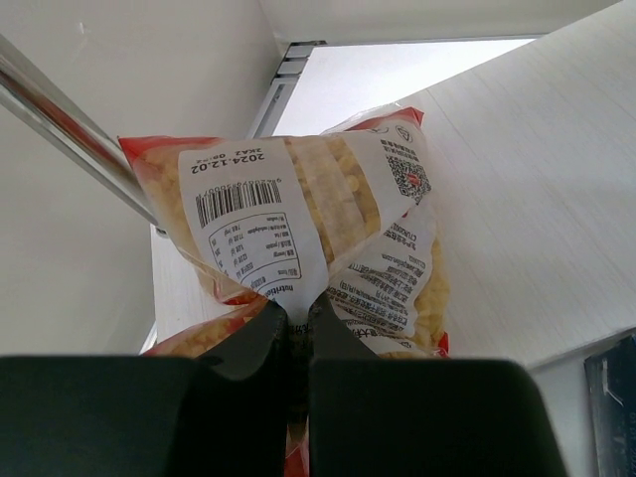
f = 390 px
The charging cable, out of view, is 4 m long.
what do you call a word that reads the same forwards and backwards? a palindrome
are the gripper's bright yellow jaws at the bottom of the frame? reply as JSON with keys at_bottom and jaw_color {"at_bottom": true, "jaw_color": "black, not yellow"}
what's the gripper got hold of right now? a plastic bag of pasta-like food
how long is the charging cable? 4 m
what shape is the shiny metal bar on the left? long and straight
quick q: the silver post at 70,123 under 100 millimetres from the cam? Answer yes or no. No
